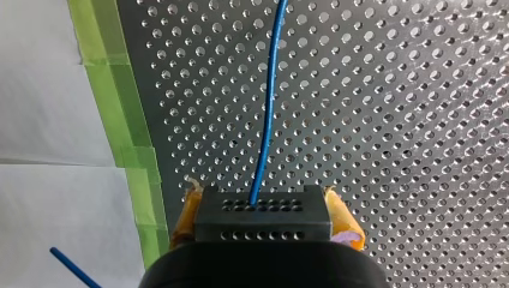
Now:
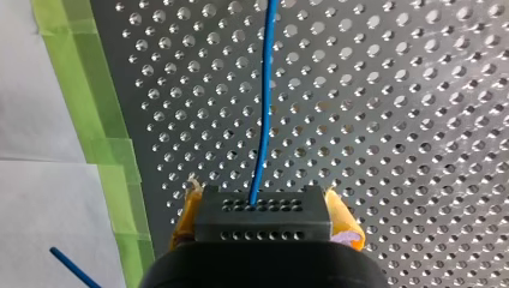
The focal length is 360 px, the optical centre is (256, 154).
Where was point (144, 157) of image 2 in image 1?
[164, 162]
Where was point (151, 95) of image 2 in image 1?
[172, 113]
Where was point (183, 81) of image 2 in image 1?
[197, 102]
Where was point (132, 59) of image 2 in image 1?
[157, 85]
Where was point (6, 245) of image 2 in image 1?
[40, 237]
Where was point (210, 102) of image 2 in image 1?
[219, 119]
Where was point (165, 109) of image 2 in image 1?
[182, 124]
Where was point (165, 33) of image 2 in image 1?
[184, 65]
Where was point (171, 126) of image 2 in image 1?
[186, 137]
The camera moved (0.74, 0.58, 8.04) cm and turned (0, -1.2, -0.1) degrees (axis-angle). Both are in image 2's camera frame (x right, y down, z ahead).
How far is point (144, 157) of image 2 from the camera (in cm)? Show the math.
In image 1: (164, 162)
Lens distortion: small
Without the rotation = (164, 162) rotated by (0, 1.2, 0.1) degrees = (172, 162)
Parallax in x = 172 - 144 = 28 px
Pixels from centre = 172 - 256 = -84 px
Depth = (focal length * move right - pixels from centre * move ahead) / parallax = (360 * 0.74 - (-84) * 8.04) / 28 = (266.4 - (-675.36)) / 28 = 941.76 / 28 = 33.6 cm
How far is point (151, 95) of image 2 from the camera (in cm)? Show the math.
In image 1: (172, 113)
Lens distortion: small
Without the rotation = (172, 113) rotated by (0, 1.2, 0.1) degrees = (180, 113)
Parallax in x = 180 - 151 = 29 px
Pixels from centre = 180 - 256 = -76 px
Depth = (focal length * move right - pixels from centre * move ahead) / parallax = (360 * 0.74 - (-76) * 8.04) / 29 = (266.4 - (-611.04)) / 29 = 877.44 / 29 = 30.3 cm
